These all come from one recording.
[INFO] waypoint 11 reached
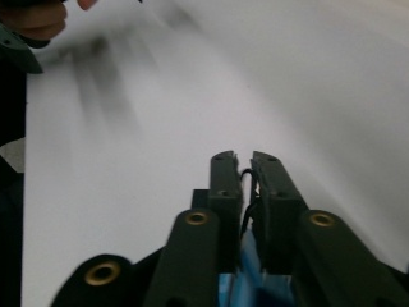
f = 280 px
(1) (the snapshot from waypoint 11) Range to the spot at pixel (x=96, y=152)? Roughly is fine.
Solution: 20 cm.
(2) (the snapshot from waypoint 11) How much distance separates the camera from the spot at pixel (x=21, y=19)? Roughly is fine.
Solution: 24 cm.
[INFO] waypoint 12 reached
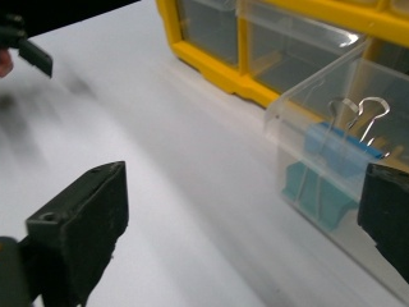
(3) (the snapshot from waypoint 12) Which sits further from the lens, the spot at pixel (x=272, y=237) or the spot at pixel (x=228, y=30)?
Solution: The spot at pixel (x=228, y=30).
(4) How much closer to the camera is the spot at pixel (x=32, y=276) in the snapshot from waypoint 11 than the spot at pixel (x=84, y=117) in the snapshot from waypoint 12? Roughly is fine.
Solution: 16 cm.
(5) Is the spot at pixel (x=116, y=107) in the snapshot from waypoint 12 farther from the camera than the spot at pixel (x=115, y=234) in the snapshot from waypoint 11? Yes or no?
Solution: Yes.
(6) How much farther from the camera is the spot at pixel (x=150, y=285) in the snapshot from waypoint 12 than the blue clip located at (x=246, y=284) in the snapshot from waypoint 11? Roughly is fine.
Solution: 11 cm.
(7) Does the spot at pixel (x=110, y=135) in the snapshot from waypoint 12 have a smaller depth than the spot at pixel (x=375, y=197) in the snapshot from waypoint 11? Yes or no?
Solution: No.
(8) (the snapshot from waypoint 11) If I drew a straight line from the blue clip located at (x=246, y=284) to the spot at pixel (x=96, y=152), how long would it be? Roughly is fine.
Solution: 15 cm.
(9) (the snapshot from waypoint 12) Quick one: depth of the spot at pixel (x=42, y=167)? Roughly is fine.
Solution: 28 cm.
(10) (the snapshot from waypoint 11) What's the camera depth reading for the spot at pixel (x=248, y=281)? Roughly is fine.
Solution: 8 cm.
